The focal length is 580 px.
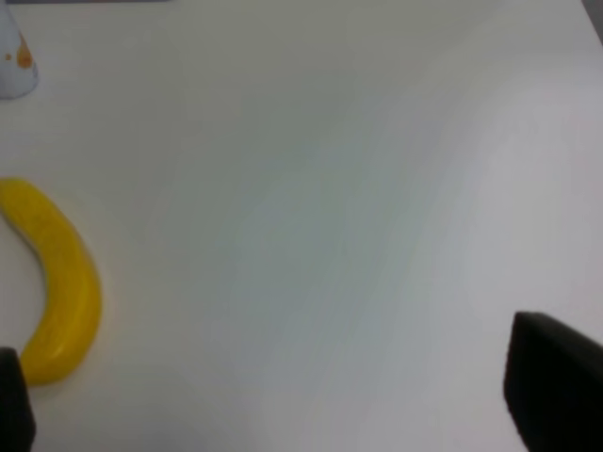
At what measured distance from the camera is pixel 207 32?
57.7cm

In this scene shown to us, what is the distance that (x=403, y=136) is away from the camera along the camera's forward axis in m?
0.500

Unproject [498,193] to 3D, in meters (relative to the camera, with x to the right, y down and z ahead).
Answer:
(0.153, -0.036, 0.465)

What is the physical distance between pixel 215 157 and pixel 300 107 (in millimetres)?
92

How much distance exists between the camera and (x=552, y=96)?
1.733 feet

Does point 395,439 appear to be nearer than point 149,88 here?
Yes

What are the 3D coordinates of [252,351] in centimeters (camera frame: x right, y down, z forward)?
(-3.7, 7.6, 38.8)

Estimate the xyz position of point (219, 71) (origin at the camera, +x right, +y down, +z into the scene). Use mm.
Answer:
(-83, -157, 546)

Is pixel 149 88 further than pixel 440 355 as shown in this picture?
Yes

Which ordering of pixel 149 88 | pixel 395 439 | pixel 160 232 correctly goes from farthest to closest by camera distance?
pixel 149 88 → pixel 160 232 → pixel 395 439

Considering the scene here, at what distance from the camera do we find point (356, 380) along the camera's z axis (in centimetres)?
37.7

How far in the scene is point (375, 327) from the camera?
39.9 centimetres

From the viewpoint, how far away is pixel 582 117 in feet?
1.684

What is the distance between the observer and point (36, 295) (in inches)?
16.17

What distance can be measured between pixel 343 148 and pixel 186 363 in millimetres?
223

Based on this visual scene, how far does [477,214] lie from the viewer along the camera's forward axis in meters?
0.453

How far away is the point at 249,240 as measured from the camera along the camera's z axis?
17.27 inches

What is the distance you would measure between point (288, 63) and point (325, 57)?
36mm

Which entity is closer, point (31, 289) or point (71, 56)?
point (31, 289)

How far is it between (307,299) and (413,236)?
97mm

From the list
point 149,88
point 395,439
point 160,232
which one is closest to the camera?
point 395,439

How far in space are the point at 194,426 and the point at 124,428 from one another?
4.3cm

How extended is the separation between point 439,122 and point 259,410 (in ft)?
0.960
